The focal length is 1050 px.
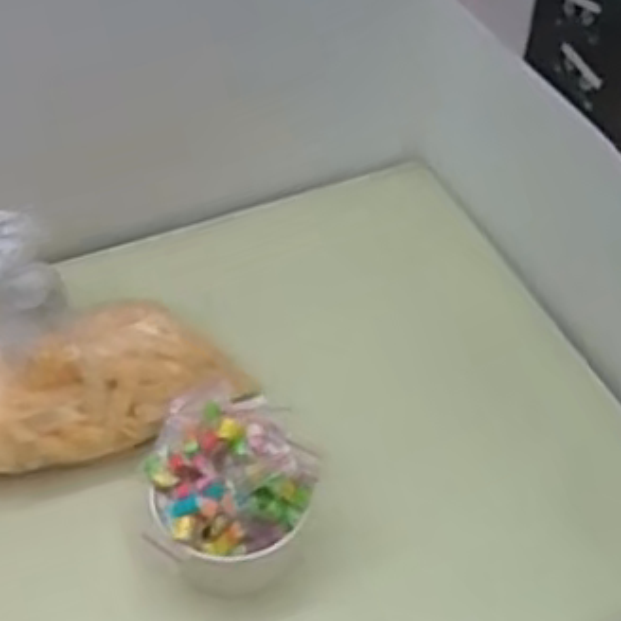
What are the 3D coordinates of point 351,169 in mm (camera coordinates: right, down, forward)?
(39, -133, 995)

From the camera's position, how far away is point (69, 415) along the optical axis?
732 millimetres

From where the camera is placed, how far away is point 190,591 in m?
0.709

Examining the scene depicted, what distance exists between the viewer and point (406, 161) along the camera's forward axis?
38.97 inches

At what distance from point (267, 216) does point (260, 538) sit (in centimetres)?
36.0

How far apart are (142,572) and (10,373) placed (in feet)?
0.544

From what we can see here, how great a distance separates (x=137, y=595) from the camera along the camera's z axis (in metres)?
0.708

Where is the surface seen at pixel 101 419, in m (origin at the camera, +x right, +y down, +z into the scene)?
(-0.146, 0.076, 0.738)

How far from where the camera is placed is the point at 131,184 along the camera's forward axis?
89.8cm

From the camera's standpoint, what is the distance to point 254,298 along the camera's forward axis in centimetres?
90.0

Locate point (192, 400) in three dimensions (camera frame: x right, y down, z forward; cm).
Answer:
(-7.8, 5.9, 69.5)

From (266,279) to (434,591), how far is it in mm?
303

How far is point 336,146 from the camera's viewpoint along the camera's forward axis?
3.228ft

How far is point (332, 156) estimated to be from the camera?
983 millimetres

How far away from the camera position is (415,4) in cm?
90.6

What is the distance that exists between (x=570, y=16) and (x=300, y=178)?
0.304m
